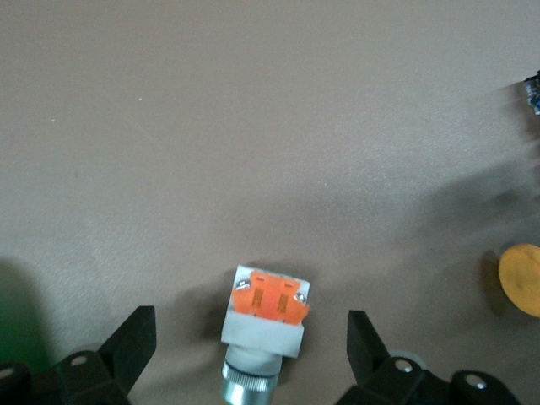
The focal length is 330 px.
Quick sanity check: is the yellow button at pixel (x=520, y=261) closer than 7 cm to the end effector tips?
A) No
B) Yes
A)
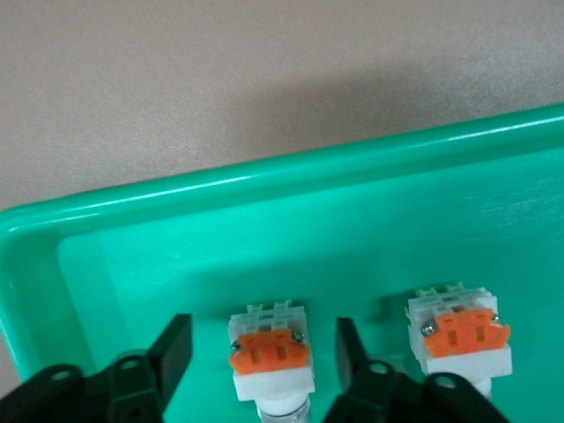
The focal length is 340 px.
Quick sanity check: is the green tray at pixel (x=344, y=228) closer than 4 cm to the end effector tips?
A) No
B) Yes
A)
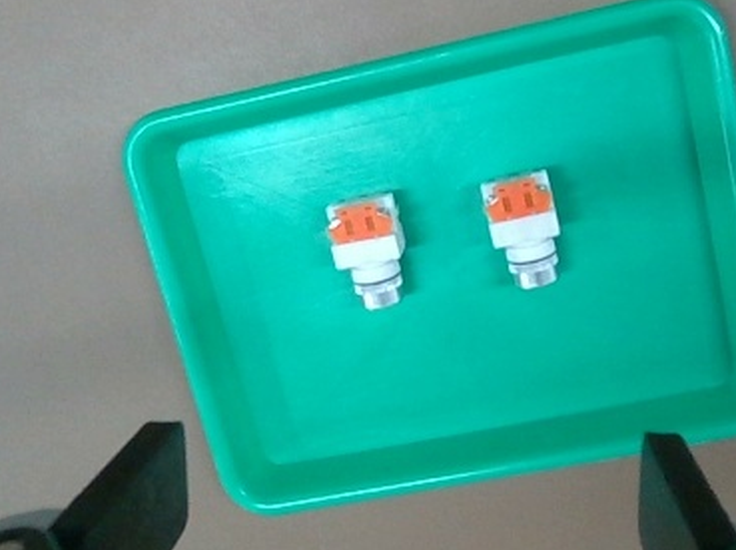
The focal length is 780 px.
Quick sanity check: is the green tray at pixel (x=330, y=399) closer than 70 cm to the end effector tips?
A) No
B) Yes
B)
